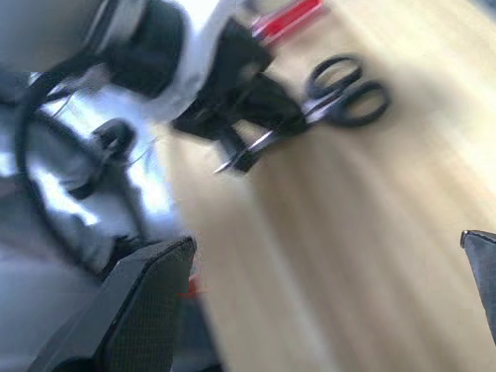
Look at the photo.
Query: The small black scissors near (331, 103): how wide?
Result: 5.7 centimeters.
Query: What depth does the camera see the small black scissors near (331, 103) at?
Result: 27.6 centimeters.
